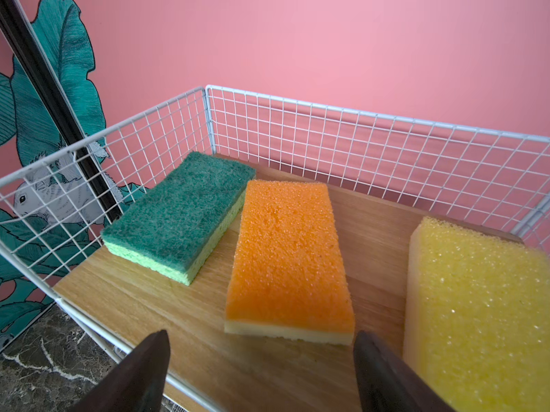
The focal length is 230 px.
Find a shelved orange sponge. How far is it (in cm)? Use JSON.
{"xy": [288, 294], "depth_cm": 12.6}
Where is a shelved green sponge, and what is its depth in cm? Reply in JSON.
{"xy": [171, 228], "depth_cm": 16.1}
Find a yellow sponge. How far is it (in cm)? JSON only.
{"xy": [499, 348], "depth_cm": 10.5}
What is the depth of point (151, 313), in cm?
13.9
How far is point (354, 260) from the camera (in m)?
0.166
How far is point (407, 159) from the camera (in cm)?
31.0
